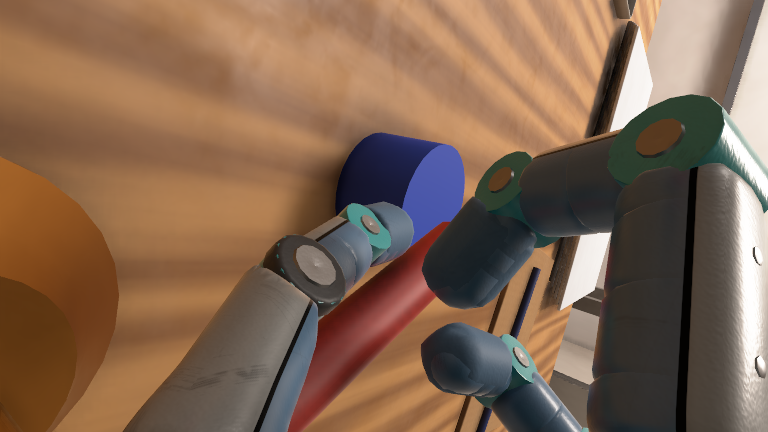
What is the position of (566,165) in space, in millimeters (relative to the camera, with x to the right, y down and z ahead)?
(29, -8, 73)

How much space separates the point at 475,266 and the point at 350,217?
1.25 inches

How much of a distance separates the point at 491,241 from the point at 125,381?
0.19 m

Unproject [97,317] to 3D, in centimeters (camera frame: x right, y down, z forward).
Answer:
(-8.9, 3.1, 14.2)

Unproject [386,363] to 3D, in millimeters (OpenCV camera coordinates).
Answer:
(2, 129, 403)

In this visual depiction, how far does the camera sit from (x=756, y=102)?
2510 mm

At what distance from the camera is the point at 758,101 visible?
2505 millimetres

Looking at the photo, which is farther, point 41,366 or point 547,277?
point 547,277

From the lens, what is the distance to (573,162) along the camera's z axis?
0.233ft

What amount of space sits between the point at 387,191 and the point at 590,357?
2854 millimetres

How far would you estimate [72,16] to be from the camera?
15.5 cm

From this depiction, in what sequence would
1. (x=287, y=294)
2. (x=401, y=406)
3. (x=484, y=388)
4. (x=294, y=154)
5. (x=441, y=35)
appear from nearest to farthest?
(x=287, y=294) < (x=484, y=388) < (x=294, y=154) < (x=441, y=35) < (x=401, y=406)

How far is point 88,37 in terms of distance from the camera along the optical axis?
0.16m

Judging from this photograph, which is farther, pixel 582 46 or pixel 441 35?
pixel 582 46

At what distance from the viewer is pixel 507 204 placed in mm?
80

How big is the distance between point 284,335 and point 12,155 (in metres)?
0.14

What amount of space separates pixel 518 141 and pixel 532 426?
0.46 metres

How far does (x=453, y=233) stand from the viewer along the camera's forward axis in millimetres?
86

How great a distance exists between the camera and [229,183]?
0.22m

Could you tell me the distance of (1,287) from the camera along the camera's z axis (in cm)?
10.6

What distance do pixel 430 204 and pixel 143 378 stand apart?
0.18 meters

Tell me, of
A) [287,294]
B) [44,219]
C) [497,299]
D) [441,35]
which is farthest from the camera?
[497,299]

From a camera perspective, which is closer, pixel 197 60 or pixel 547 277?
pixel 197 60
